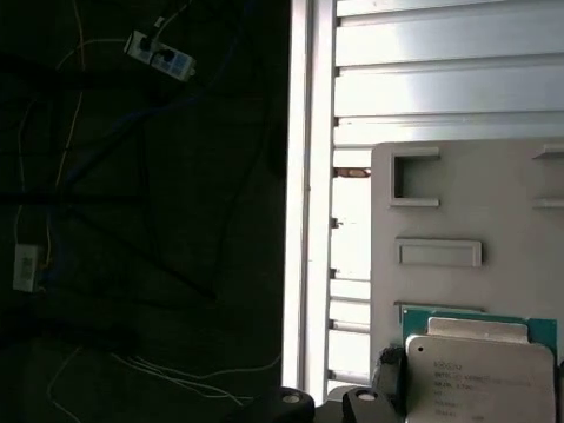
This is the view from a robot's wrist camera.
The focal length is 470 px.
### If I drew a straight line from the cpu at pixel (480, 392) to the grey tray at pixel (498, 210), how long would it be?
I'd say 20.8 cm.

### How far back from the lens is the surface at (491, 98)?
It's 32.8 cm away.

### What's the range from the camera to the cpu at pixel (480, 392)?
The cpu at pixel (480, 392) sits about 13.9 cm away.

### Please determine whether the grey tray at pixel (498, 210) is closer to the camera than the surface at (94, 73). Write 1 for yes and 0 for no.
1

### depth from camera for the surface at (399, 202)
Somewhere near 31.7 cm.

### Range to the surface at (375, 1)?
The camera is 34.7 cm from the surface at (375, 1).

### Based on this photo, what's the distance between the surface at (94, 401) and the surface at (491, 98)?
Around 134.7 cm, point to point.

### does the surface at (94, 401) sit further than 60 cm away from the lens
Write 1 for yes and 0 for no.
1

